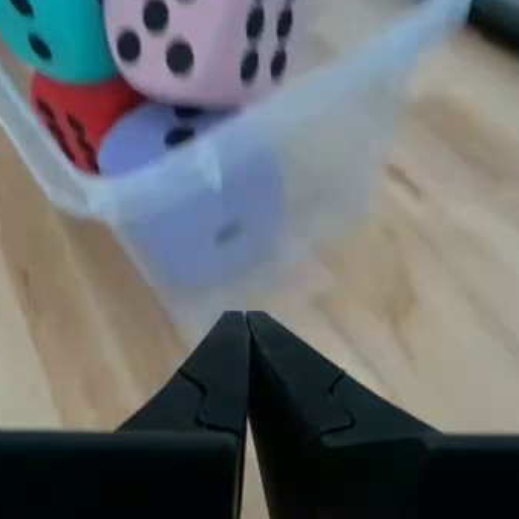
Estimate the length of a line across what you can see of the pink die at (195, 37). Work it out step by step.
Real span ≈ 9.5 cm
Edge pixels: (107, 37), (293, 37)
Span in the image = 293 − 107 = 186 px
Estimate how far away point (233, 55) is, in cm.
22.9
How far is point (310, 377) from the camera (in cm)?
7.3
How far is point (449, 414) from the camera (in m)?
0.24
